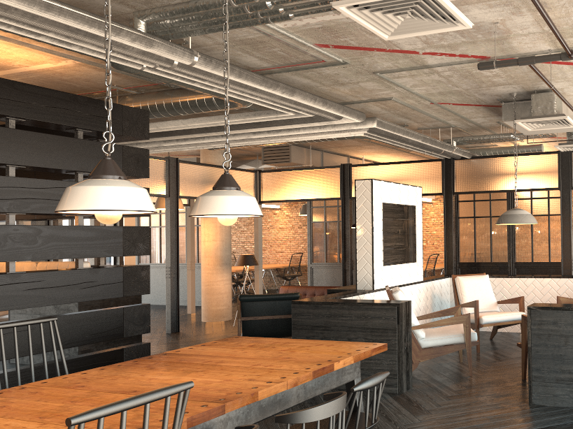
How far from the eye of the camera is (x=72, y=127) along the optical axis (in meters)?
6.06

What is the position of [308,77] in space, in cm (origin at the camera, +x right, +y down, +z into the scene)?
(24, -142, 630)

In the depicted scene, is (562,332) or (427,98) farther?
(427,98)

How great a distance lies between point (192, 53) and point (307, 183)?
6591mm

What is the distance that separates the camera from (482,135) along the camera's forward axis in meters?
8.31

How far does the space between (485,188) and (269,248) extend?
9574mm

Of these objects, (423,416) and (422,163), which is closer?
(423,416)

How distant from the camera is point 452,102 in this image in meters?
7.03

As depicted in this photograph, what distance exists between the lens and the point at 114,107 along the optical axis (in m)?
6.34

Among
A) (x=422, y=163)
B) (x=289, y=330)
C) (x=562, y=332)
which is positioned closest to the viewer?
(x=562, y=332)

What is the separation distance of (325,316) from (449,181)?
4.54 metres

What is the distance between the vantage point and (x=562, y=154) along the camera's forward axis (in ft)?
26.9

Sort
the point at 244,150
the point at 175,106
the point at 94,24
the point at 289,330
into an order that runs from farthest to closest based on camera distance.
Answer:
the point at 244,150
the point at 289,330
the point at 175,106
the point at 94,24

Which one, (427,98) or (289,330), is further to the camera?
(289,330)

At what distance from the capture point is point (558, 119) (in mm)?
5924

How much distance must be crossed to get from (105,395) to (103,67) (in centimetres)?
429

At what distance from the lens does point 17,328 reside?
18.4 ft

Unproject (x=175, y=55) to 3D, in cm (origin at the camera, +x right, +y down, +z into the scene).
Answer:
(-72, -110, 453)

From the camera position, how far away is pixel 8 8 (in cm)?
390

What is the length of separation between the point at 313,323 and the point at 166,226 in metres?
4.90

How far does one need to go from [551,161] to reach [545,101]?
2.53 meters

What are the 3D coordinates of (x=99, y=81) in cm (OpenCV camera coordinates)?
(-181, -137, 701)

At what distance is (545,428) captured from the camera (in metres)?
3.87
